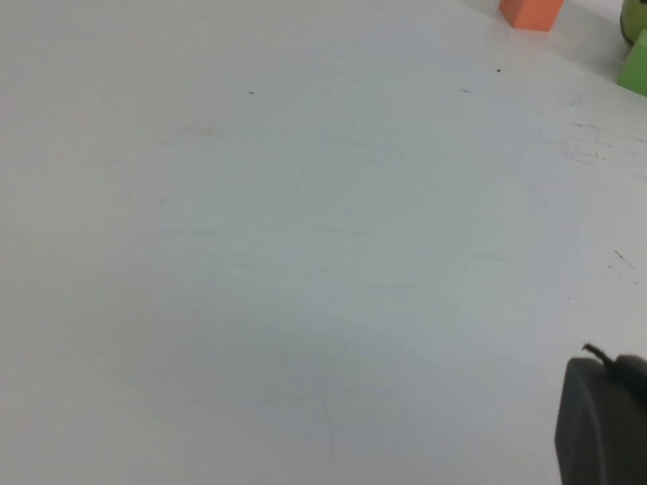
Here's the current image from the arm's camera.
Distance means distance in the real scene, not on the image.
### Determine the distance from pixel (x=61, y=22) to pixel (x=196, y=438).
28.3 centimetres.

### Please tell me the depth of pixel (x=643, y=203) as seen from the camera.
35.3 centimetres.

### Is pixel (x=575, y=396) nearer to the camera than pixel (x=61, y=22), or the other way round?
Pixel (x=575, y=396).

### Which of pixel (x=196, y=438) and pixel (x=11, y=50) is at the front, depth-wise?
Pixel (x=196, y=438).

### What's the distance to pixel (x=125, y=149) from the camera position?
30.4 centimetres.

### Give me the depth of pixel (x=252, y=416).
21.4 centimetres.

